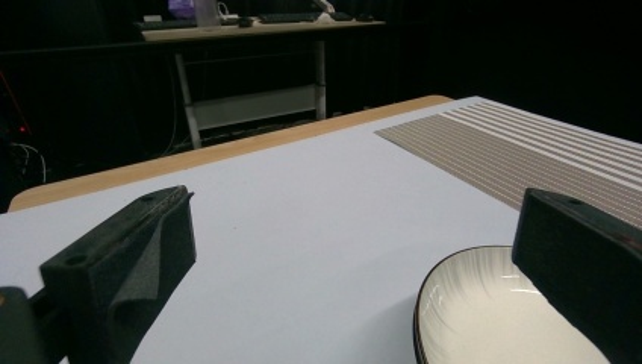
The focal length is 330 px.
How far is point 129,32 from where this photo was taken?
123.4 cm

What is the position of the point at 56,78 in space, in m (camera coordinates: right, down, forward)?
(-1.106, -0.436, 1.362)

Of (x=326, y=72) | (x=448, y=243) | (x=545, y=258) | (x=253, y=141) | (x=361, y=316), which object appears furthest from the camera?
(x=326, y=72)

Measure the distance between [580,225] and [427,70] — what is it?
1432 millimetres

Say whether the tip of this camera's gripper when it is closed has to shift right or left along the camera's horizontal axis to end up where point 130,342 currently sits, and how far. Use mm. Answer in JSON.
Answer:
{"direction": "left", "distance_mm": 47}

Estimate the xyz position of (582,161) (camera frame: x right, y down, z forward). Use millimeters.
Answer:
(350, -28, 438)

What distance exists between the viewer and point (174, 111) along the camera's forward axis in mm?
1648

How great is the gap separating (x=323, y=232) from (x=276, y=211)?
0.203ft

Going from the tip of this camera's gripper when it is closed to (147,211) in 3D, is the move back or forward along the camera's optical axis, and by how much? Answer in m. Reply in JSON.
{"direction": "back", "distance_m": 0.040}

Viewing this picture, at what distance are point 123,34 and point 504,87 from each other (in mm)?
1360

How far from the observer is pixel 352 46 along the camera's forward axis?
187.2cm

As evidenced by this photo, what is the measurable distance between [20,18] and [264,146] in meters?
1.26

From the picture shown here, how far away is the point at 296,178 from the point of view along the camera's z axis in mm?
416

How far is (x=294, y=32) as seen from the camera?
3.928 ft

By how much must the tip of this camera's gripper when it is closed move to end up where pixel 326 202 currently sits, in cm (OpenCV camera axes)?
(-0.4, 1.5, 25.7)

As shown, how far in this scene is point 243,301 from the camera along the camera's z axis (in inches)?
10.07

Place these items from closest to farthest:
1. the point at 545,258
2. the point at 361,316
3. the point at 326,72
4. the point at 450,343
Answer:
the point at 545,258 → the point at 450,343 → the point at 361,316 → the point at 326,72

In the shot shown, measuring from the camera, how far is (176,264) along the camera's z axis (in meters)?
0.08

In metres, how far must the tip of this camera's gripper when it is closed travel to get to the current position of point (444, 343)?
0.15

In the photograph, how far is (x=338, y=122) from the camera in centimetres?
60.9

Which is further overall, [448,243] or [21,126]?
[21,126]

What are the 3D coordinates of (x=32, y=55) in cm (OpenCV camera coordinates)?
(-83.9, -36.9, 94.9)

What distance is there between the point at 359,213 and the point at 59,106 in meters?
1.62

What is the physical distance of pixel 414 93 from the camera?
1489mm

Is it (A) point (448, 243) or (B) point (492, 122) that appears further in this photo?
(B) point (492, 122)

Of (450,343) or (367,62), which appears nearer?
(450,343)

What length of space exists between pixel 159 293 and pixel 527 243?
0.09 meters
